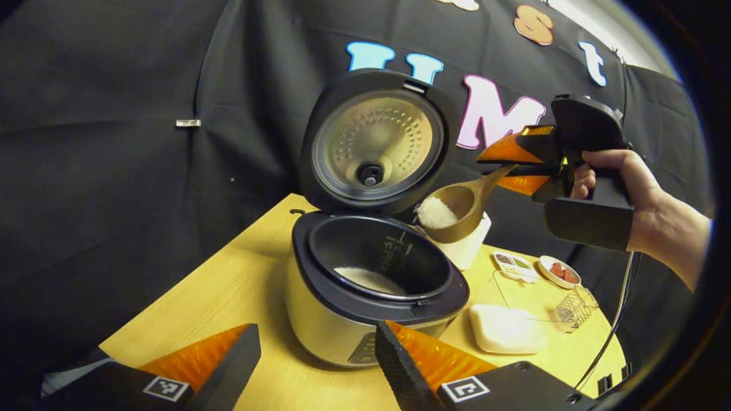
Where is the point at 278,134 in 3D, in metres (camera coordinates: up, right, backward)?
(0.274, -0.285, -0.812)

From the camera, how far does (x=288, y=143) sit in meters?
0.823

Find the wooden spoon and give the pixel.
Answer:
(457, 205)

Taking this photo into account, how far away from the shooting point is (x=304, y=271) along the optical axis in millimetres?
280

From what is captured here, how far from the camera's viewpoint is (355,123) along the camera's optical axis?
1.139 feet

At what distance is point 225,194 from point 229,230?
165mm

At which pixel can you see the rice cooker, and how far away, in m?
[360,318], 0.235 m

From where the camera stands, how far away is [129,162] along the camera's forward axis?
0.510m

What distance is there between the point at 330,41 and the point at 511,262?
40.02 inches

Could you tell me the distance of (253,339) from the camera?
0.124m

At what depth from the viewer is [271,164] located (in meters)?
0.844

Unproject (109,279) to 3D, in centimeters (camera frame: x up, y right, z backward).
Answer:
(-26.5, -76.9, -48.4)

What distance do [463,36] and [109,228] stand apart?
137.3 cm

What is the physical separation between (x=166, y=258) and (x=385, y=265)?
0.848 m

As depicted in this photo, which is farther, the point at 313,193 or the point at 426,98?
the point at 313,193

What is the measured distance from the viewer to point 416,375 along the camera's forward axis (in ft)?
0.282

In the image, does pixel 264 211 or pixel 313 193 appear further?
pixel 264 211

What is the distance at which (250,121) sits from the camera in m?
0.792

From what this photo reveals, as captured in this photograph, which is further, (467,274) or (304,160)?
(467,274)
